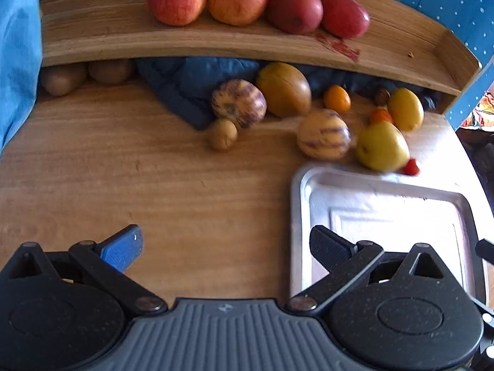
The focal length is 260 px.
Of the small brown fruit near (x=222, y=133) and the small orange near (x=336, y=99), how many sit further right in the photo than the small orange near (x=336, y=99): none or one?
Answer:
none
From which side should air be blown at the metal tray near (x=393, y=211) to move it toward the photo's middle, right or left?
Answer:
right
